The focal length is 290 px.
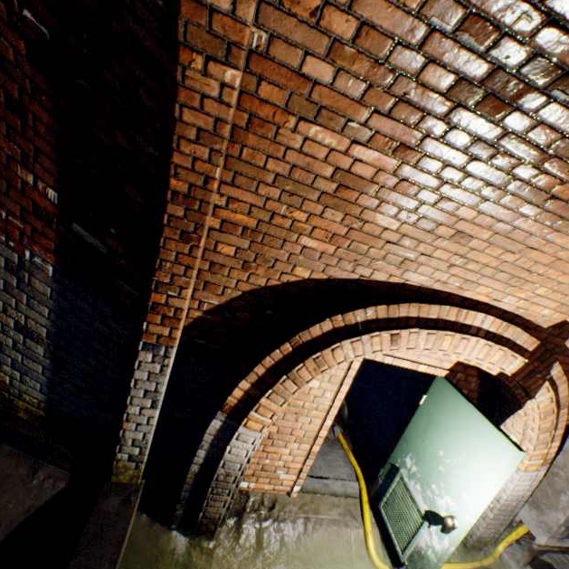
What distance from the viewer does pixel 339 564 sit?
10.6 ft

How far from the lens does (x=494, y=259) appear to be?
2.23 m

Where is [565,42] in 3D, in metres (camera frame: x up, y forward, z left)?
(0.85, 1.02, -0.99)

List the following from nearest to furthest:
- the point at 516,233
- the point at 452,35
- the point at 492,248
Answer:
the point at 452,35
the point at 516,233
the point at 492,248

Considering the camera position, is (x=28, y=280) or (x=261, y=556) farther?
(x=261, y=556)

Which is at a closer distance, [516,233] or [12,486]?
[516,233]

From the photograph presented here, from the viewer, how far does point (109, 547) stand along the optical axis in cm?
226

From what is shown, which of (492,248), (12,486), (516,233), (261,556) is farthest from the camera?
(261,556)

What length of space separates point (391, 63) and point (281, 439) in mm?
3454

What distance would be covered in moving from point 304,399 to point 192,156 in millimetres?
2620

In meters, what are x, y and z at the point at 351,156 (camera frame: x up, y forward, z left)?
(0.73, 1.65, -0.38)

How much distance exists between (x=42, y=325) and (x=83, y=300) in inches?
15.9

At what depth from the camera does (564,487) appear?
11.6 feet

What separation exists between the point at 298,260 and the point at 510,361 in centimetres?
229

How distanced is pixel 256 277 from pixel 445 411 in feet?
8.48

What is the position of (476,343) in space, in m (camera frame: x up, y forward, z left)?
(-0.53, 2.61, -1.74)

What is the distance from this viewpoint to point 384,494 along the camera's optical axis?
3.61 m

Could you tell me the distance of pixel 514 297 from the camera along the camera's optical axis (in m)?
2.56

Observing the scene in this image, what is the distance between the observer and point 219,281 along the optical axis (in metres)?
2.35

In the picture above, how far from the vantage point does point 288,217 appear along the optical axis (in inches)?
80.1

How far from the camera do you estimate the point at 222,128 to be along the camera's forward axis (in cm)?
149

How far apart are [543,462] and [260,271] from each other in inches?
163

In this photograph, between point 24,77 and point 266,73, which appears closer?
point 266,73
